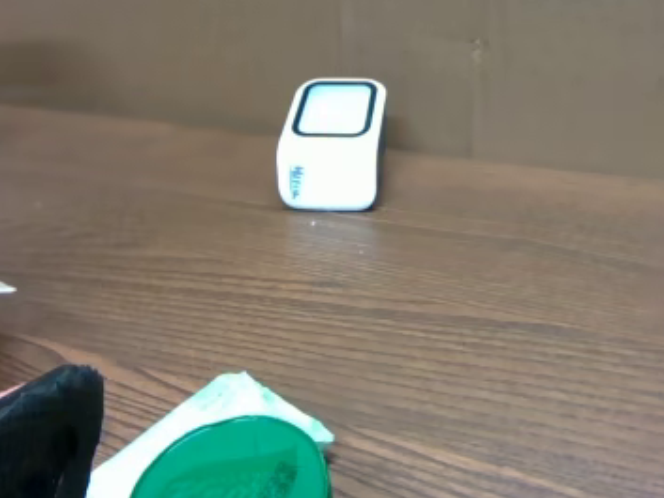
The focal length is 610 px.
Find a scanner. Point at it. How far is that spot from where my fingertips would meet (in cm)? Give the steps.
Where the fingertips would meet: pixel (396, 399), depth ≈ 9.5 cm
Scanner: pixel (333, 143), depth ≈ 53.4 cm
Ahead = object depth - fingertip depth = 53.4 - 9.5 = 43.9 cm
Right of the fingertips ≈ -5.5 cm
Down from the fingertips ≈ -6.3 cm
Straight-line distance = √(ahead² + right² + down²) = √(43.9² + (-5.5)² + (-6.3)²) = 44.7 cm
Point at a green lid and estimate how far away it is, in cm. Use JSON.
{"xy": [230, 470], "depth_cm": 20.9}
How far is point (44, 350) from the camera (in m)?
0.388
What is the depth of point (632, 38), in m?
0.552
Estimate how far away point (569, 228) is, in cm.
51.3
